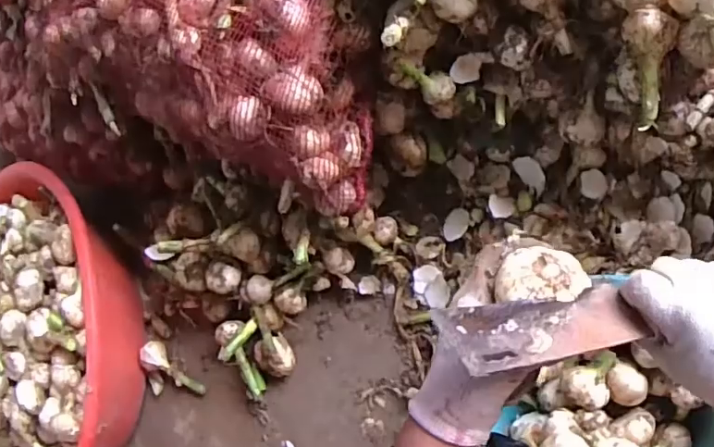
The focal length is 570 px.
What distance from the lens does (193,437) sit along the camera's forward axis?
887 millimetres

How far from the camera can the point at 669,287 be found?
0.293 meters

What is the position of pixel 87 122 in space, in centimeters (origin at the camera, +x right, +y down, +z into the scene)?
(-46.2, -14.4, 85.7)

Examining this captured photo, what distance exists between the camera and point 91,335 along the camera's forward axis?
0.761 m

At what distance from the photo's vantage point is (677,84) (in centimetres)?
51.6

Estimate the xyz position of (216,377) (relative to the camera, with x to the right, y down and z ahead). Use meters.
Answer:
(-0.241, 0.241, 0.880)

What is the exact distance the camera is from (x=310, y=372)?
80.6 centimetres

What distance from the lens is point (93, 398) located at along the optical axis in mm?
751

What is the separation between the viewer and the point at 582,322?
0.310 m

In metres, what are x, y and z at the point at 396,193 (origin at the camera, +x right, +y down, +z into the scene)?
(0.054, -0.041, 0.783)

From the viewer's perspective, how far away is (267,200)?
746 mm

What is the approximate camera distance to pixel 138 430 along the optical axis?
94.1cm
